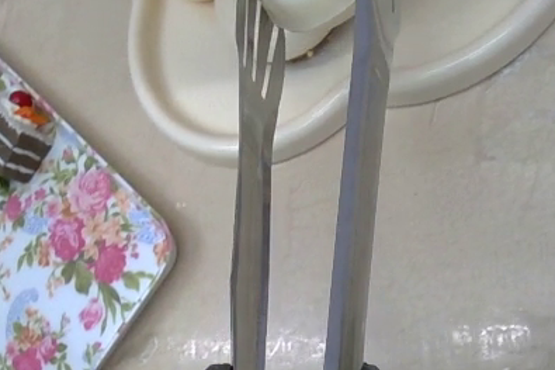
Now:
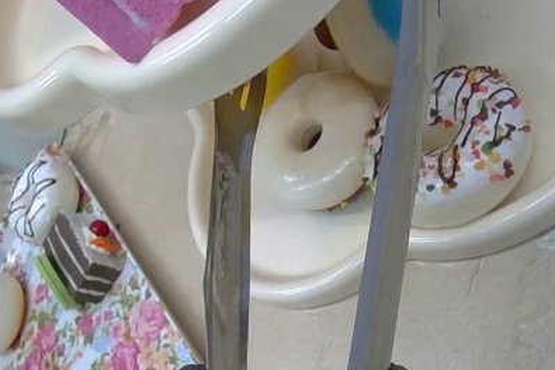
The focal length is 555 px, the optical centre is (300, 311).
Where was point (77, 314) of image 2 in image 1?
[1, 199]
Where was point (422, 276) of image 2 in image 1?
[386, 110]
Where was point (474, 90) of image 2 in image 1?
out of view
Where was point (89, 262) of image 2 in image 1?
[16, 132]
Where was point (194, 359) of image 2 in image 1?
[153, 219]
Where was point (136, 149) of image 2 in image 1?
[53, 16]
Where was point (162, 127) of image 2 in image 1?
out of view
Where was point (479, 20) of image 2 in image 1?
out of view
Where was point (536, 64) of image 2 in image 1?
out of view
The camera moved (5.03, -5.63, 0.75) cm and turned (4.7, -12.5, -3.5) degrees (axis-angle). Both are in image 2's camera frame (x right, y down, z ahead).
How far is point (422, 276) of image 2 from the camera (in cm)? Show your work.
In image 1: (386, 110)
Lens distortion: small
Corrected for the turn = (386, 110) rotated by (-4.7, 12.5, 3.5) degrees = (524, 159)
Parallax in y = 159 − 276 = -117 px
Pixels from centre = 159 − 311 = -152 px
Depth = (focal length × move down − pixels from centre × move ahead) ÷ parallax = (555 × (-5.63) − (-152) × 0.75) ÷ (-117) = (-3124.65 − (-114)) ÷ (-117) = -3010.65 ÷ (-117) = 25.7 cm
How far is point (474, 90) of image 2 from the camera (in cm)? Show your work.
In image 1: out of view, so can't triangulate
Depth ≈ 21.6 cm
